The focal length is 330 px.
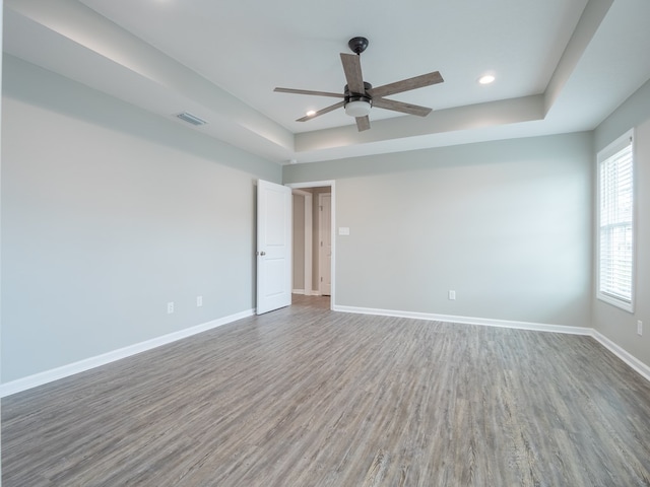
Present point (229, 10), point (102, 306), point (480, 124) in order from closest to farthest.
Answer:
point (229, 10) → point (102, 306) → point (480, 124)

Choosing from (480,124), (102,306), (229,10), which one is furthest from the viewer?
(480,124)

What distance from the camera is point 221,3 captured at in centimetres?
244

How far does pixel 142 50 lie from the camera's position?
282 centimetres

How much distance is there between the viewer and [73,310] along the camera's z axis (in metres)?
2.90

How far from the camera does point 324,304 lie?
596 cm

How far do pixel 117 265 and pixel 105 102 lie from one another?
1542mm

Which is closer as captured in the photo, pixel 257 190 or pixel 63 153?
pixel 63 153

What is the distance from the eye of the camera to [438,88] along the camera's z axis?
3.61 m

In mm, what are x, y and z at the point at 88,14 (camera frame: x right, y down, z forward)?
(-1746, -1694, 2451)

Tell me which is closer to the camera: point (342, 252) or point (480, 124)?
point (480, 124)

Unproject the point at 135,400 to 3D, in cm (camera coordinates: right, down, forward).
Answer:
(-141, 117, 247)

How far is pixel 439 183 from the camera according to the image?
189 inches

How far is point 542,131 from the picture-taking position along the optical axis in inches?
161

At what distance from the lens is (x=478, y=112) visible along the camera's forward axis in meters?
4.01

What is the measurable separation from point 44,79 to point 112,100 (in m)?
0.54

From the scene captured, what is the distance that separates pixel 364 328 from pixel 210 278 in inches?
83.9

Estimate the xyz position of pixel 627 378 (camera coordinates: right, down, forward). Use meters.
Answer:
(2.55, 1.15, 2.80)

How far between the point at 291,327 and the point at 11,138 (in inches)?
131

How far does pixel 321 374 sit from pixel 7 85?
11.0 feet

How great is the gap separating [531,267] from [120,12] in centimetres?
505

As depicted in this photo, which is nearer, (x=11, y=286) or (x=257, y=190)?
(x=11, y=286)

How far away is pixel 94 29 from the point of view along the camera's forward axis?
2482 mm
